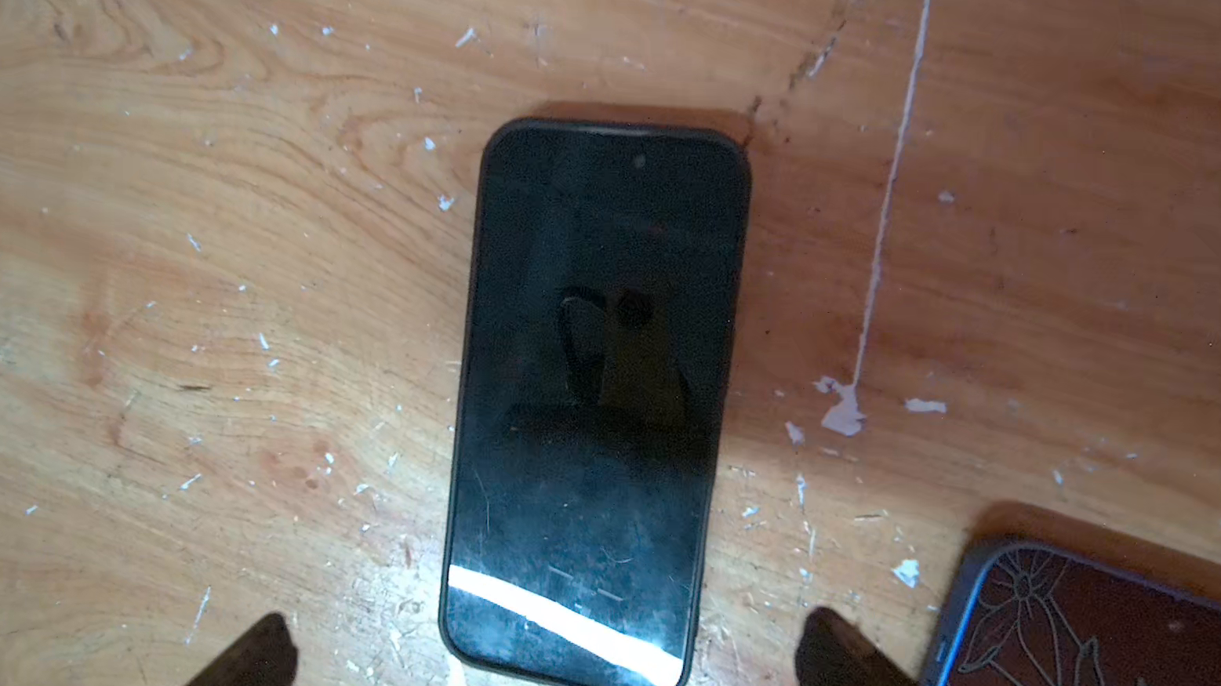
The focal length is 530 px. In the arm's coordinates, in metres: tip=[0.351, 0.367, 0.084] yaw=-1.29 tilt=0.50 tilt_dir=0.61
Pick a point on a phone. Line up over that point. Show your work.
Phone: pixel (610, 208)
Spot straight below the gripper: (587, 531)
Error right in the image ≈ 0.006 m
Error up in the image ≈ 0.086 m
Image right, in the arm's axes = (cos(yaw), sin(yaw)) = (cos(-1.29), sin(-1.29)) = (0.277, -0.961)
Image up, in the arm's axes = (-sin(yaw), cos(yaw)) = (0.961, 0.277)
Move = error right * image right + error up * image up = 0.006 * (0.277, -0.961) + 0.086 * (0.961, 0.277) = (0.084, 0.018) m
Goal = tip + move = (0.351, 0.367) + (0.084, 0.018) = (0.435, 0.385) m
Distance to move = sqrt(0.084^2 + 0.018^2) = 0.086 m
Lined up already (within 0.02 m)? 0.086 >= 0.02, so no
